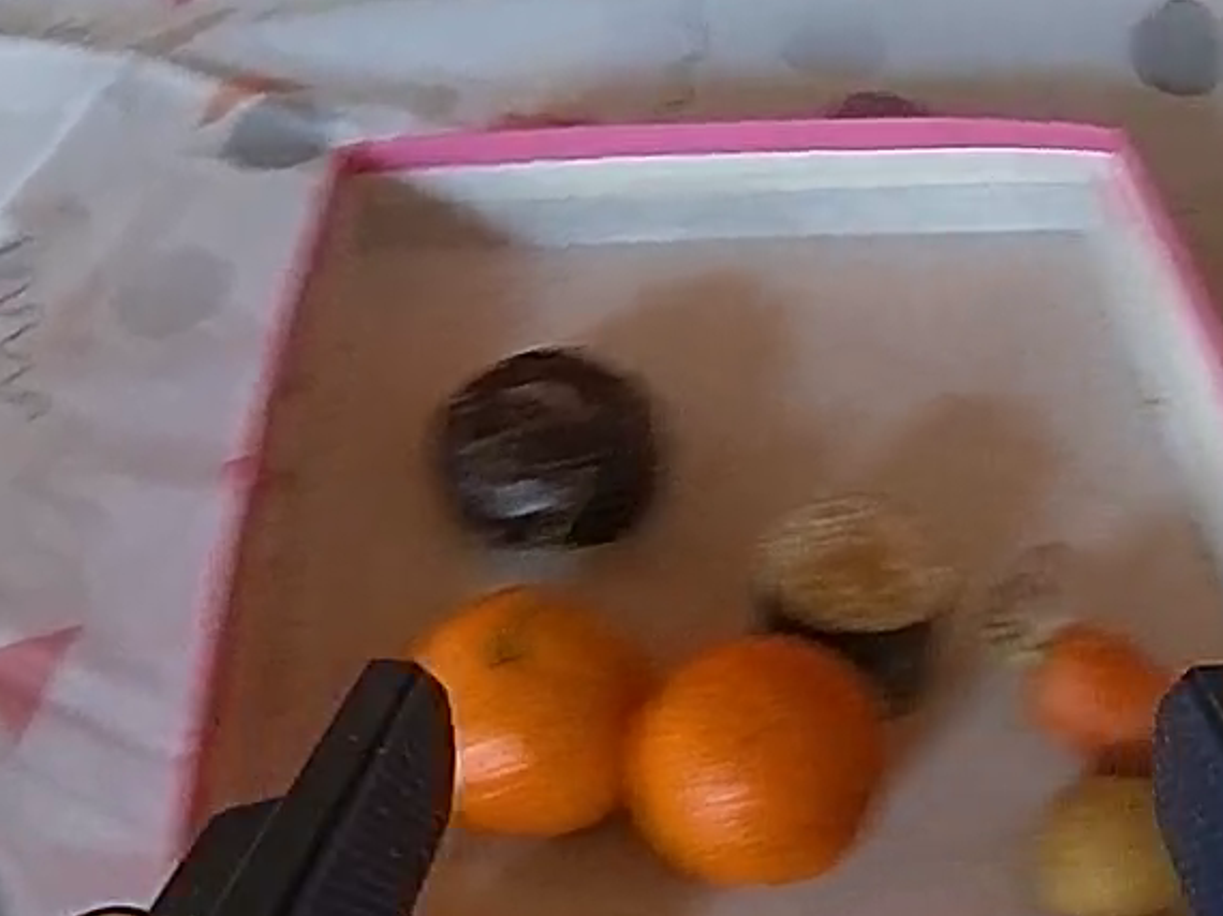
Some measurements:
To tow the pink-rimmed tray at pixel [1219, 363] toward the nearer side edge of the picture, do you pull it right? Yes.
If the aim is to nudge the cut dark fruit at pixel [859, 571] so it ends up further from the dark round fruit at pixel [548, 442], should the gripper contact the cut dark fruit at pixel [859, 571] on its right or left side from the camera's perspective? Left.
